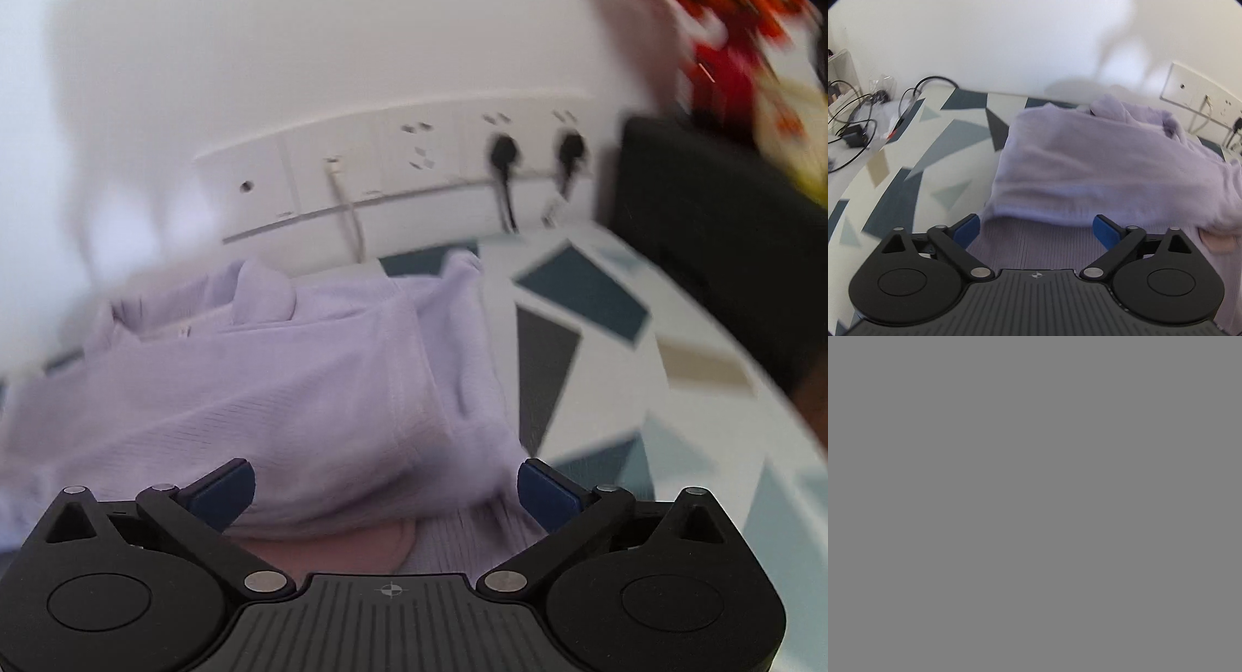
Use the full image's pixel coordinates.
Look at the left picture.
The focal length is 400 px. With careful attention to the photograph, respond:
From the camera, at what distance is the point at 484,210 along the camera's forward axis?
1.376 feet

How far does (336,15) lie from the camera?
26.6 cm

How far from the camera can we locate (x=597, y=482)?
0.180 meters

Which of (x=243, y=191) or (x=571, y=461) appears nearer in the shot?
(x=571, y=461)

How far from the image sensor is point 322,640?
0.041 meters

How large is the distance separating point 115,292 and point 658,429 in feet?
1.573

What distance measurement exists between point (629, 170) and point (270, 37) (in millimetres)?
348

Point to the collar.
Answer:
(264, 296)

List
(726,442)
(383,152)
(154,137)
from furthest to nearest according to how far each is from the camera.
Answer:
(383,152) → (154,137) → (726,442)

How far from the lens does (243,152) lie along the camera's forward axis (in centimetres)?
31.5

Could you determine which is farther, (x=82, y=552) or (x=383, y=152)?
(x=383, y=152)

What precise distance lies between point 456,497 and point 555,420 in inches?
3.02

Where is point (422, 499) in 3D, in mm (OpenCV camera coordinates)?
(4, 69, 163)

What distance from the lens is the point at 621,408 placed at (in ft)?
0.694

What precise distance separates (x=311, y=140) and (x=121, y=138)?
0.178 m

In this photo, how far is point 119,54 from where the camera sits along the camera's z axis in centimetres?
21.6

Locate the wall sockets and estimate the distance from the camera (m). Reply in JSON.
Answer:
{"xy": [407, 165], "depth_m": 0.372}

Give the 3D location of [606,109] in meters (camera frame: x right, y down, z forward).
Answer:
(0.225, -0.262, 0.383)

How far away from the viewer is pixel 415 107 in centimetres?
33.9
